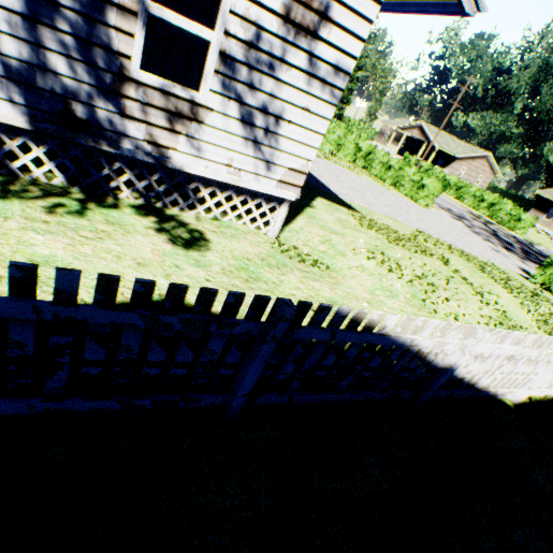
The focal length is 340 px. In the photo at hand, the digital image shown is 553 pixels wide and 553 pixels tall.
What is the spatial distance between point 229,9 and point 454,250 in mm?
10752

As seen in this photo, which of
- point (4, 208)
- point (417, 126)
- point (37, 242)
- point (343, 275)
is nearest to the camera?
point (37, 242)

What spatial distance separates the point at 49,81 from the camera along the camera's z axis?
4353 mm

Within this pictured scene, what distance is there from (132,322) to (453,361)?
133 inches

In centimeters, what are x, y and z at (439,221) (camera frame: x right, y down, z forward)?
(1089, -361, 2373)

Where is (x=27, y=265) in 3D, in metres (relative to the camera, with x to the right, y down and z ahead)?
(-1.22, -0.05, 1.64)

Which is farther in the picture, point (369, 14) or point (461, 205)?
point (461, 205)

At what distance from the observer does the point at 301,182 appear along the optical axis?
21.2 ft

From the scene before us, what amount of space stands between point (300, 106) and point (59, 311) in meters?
5.08

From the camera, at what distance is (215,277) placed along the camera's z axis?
480cm

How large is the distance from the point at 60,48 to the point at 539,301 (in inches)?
534

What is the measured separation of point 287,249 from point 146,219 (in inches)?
103

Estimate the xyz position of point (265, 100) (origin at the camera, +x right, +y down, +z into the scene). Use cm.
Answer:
(-18, -268, 543)

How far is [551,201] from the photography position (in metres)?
48.5

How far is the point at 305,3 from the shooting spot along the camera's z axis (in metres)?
4.93

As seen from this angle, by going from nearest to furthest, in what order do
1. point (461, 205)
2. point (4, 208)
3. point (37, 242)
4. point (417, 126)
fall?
1. point (37, 242)
2. point (4, 208)
3. point (461, 205)
4. point (417, 126)

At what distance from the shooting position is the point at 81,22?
4.17m

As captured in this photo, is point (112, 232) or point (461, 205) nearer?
point (112, 232)

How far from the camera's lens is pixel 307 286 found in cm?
570

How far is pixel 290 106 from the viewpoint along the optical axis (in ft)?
18.5

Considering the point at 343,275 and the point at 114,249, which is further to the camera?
the point at 343,275

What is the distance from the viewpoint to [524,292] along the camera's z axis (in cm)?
1075

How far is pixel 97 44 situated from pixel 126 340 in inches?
163
